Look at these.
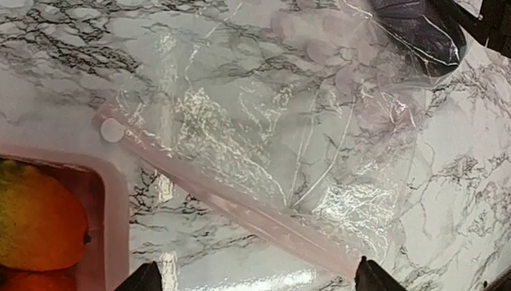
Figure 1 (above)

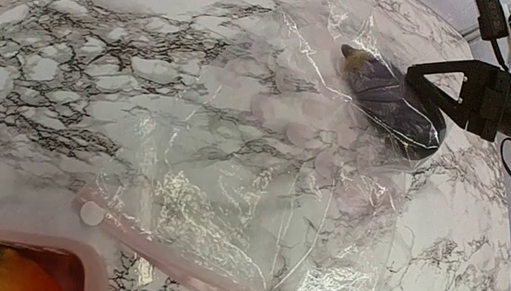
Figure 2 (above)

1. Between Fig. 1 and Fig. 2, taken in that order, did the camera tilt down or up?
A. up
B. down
A. up
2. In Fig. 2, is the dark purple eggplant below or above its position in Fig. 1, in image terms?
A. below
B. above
A. below
